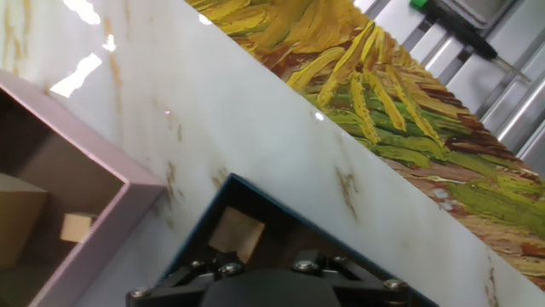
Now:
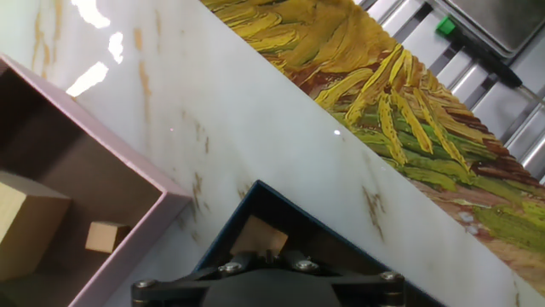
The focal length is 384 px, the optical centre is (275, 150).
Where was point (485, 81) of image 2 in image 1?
[461, 54]
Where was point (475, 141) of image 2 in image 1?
[449, 117]
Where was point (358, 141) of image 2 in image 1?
[330, 123]
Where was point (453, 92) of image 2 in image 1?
[427, 67]
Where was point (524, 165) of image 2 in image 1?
[500, 139]
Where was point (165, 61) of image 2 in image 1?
[134, 50]
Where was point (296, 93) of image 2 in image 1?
[268, 77]
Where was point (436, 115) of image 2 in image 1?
[409, 92]
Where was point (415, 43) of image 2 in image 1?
[388, 18]
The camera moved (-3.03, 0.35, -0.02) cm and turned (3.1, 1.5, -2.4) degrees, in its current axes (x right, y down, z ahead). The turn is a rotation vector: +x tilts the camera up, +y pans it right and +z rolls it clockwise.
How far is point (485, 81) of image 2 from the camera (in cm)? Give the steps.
Match in image 1: (461, 54)
Lens distortion: small
Corrected for the turn = (461, 54) rotated by (-3.1, -1.5, 2.4) degrees = (450, 84)
Parallax in x = 450 - 485 = -35 px
Pixels from centre = 450 - 275 = 175 px
Depth = (focal length · move right - pixels from centre · move ahead) / parallax = (384 · (-3.03) - 175 · (-0.02)) / (-35) = (-1163.52 - (-3.5)) / (-35) = -1160.02 / (-35) = 33.1 cm
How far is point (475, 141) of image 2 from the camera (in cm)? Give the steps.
Match in image 1: (449, 117)
Lens distortion: small
Corrected for the turn = (449, 117) rotated by (-3.1, -1.5, 2.4) degrees = (437, 145)
Parallax in x = 437 - 475 = -38 px
Pixels from centre = 437 - 275 = 162 px
Depth = (focal length · move right - pixels from centre · move ahead) / parallax = (384 · (-3.03) - 162 · (-0.02)) / (-38) = (-1163.52 - (-3.24)) / (-38) = -1160.28 / (-38) = 30.5 cm
